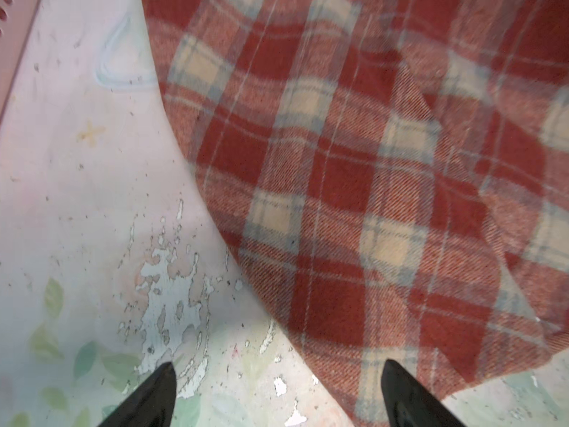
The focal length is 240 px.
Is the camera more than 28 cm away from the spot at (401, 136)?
nope

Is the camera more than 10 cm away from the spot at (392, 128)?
yep

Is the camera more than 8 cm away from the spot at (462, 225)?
yep

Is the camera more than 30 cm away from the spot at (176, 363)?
nope

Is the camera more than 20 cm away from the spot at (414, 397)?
nope

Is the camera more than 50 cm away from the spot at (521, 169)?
nope

